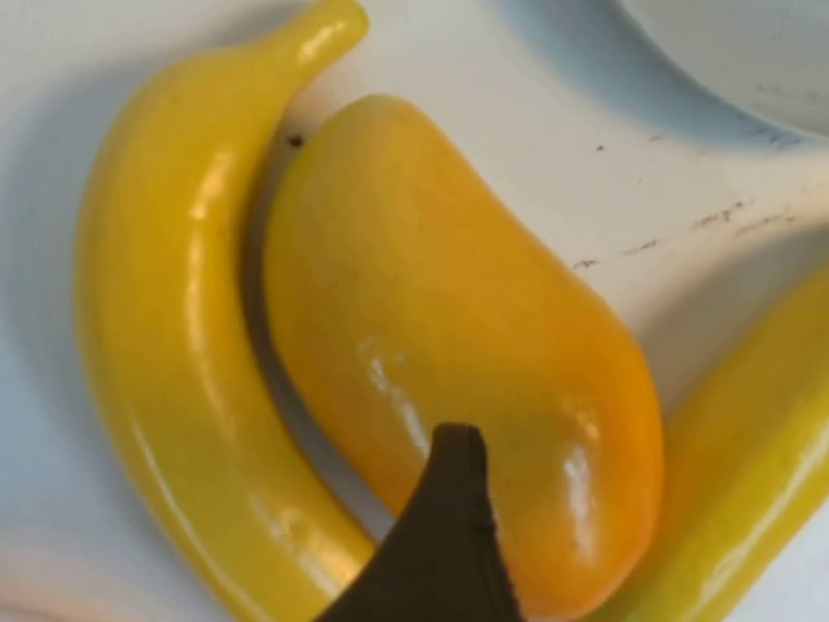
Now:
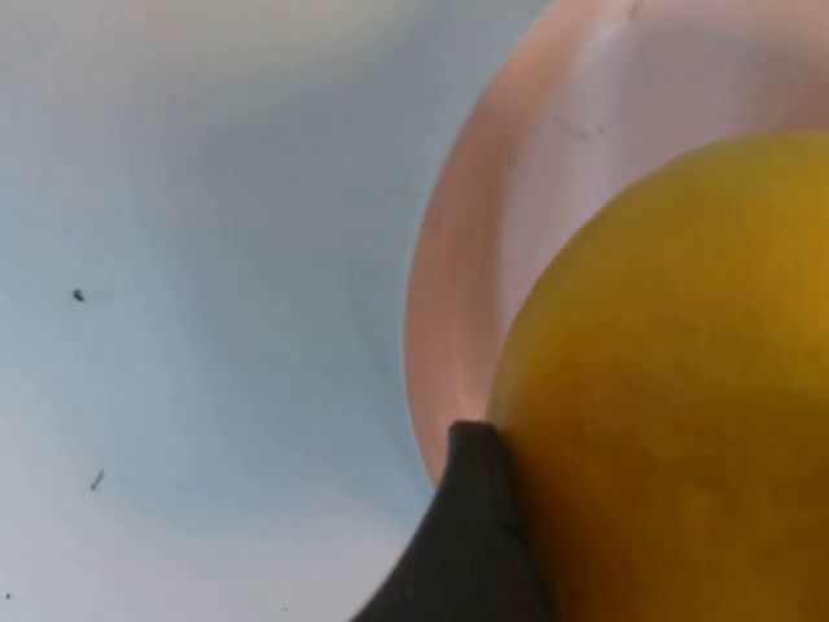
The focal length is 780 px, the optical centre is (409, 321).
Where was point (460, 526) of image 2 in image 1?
on the gripper
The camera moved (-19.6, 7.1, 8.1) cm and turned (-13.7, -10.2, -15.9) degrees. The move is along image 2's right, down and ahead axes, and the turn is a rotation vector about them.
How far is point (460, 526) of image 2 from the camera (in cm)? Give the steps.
Match in image 1: it moves with the camera, so can't triangulate
Depth by eye ≈ 8.2 cm
